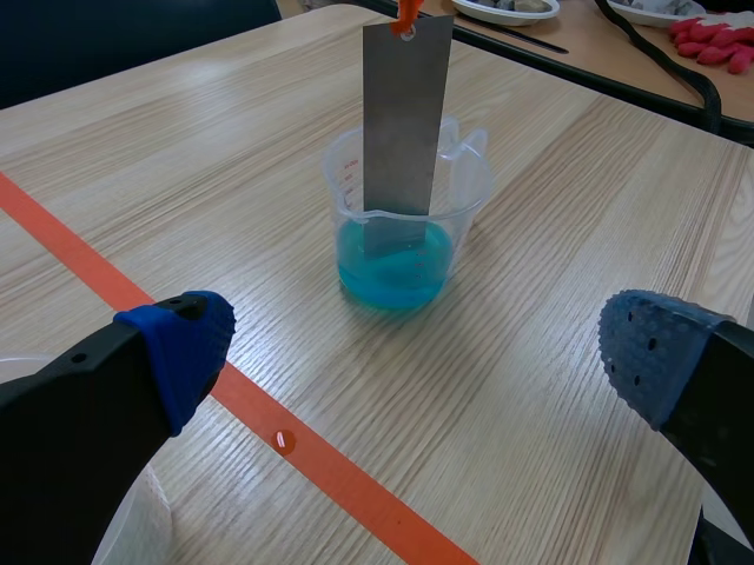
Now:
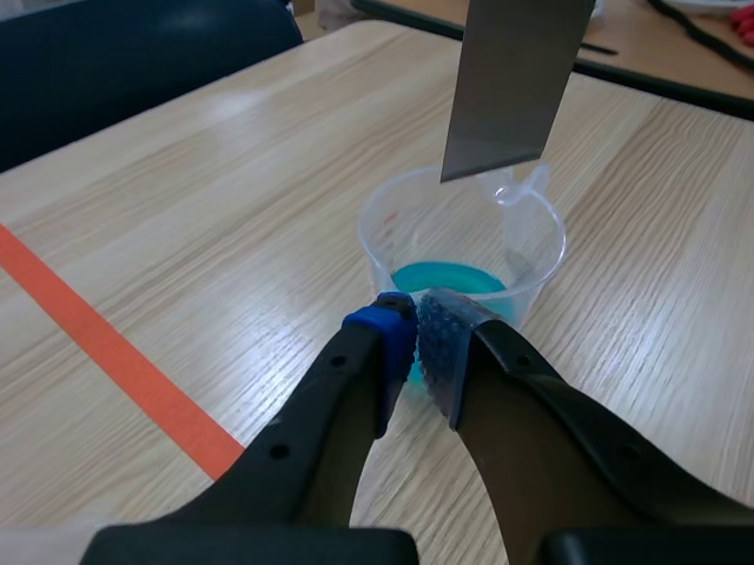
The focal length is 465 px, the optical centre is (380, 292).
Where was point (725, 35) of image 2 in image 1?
[663, 45]
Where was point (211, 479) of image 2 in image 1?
hidden
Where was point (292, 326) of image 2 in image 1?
[261, 259]
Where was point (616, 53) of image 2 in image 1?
[566, 52]
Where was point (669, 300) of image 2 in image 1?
[585, 255]
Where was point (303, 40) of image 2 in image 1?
[281, 17]
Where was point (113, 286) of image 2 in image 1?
[97, 219]
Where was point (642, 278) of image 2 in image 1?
[565, 237]
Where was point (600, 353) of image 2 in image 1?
[523, 292]
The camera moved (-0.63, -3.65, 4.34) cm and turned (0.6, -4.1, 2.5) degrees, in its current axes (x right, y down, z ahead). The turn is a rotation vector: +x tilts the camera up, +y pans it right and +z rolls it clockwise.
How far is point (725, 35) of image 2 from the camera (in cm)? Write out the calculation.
Same point in image 1: (663, 45)
Lens distortion: small
With the camera's turn undone = (663, 45) rotated by (-0.6, 4.1, -2.5) degrees = (697, 26)
Shift in x = 697 − 725 = -28 px
Pixels from centre = 697 − 380 = 317 px
Depth = (focal length × move right − pixels from centre × move ahead) ÷ shift = (465 × (-0.63) − 317 × 4.34) ÷ (-28) = (-292.95 − 1375.78) ÷ (-28) = -1668.73 ÷ (-28) = 59.6 cm
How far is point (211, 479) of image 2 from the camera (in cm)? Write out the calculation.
Same point in image 1: hidden, so can't triangulate
Estimated depth ≈ 21.9 cm
